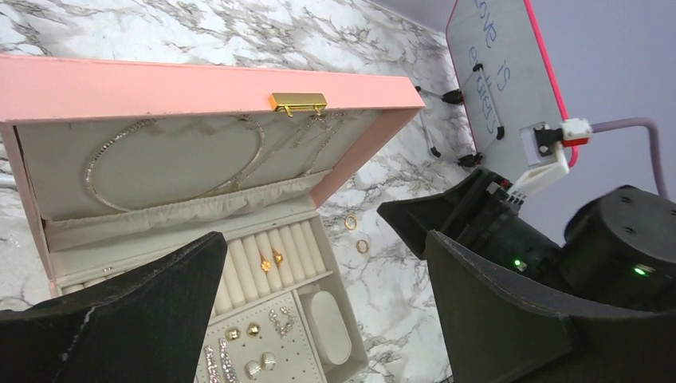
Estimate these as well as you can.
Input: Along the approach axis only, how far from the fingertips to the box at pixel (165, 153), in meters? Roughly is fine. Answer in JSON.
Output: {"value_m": 0.06}
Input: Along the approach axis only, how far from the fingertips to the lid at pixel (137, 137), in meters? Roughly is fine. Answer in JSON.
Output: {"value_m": 0.05}
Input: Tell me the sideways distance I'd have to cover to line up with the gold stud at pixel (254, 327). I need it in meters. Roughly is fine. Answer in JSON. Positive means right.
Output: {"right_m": -0.07}
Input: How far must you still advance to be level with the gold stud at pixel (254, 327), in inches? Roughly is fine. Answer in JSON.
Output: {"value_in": 1}
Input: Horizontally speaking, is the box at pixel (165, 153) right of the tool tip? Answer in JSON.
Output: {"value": false}
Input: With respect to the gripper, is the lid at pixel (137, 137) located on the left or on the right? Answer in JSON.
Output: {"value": "left"}
